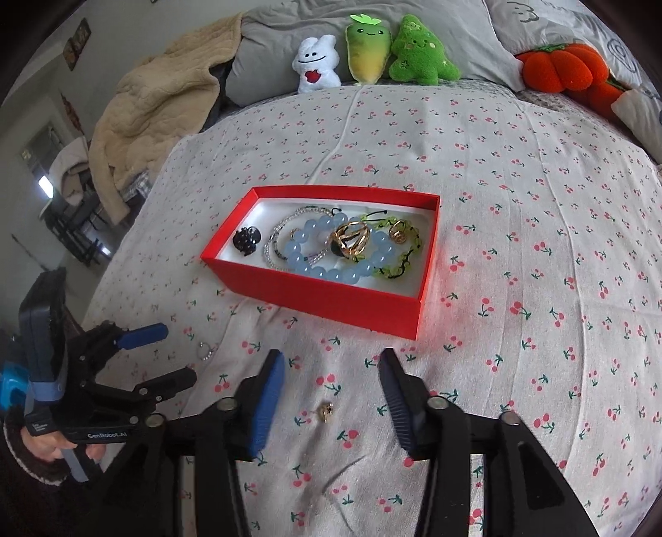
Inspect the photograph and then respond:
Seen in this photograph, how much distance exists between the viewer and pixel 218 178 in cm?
38.3

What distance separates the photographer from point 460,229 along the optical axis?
208 mm

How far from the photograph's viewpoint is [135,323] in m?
0.257

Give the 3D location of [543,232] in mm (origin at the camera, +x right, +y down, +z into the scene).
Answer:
(200, -55, 175)

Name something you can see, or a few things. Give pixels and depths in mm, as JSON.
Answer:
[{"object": "bed", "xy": [538, 206], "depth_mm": 192}, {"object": "small gold earring", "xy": [326, 411], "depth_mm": 159}, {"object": "red box", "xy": [331, 289], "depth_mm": 153}]

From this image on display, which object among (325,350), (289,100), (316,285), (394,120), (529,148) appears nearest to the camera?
(316,285)

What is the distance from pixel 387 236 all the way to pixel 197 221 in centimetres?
28.5

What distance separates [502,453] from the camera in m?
0.051

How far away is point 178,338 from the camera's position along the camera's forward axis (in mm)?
224

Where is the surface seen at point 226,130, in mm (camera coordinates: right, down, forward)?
(-236, -359, 454)

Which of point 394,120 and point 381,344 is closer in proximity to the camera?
point 381,344

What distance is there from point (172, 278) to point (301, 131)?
1.009 feet

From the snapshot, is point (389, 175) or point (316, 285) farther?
point (389, 175)

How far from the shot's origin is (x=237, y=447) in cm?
6.2

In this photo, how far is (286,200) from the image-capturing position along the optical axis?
0.227 meters

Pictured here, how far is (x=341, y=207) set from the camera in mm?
206

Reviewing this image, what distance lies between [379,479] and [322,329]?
11.5cm

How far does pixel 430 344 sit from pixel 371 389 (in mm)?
51
